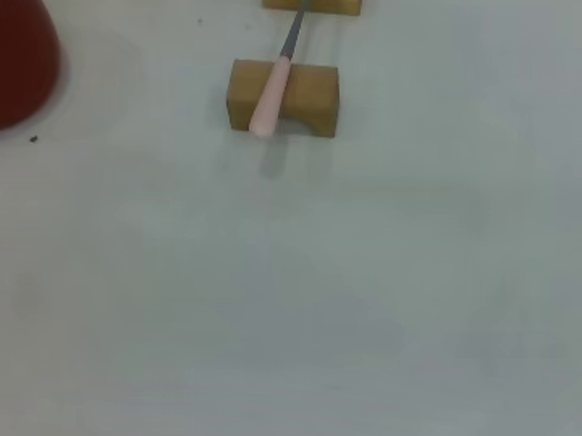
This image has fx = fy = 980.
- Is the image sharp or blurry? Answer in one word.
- Blurry
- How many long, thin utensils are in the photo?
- There is one long, thin utensil.
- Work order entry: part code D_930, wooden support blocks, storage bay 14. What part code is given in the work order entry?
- D_930
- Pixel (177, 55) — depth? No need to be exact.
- ~61 cm
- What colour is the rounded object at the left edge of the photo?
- It is dark red.
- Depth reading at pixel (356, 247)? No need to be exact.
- ~53 cm
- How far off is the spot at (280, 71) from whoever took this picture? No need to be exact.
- ~55 cm
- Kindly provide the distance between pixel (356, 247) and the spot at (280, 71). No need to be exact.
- ~11 cm
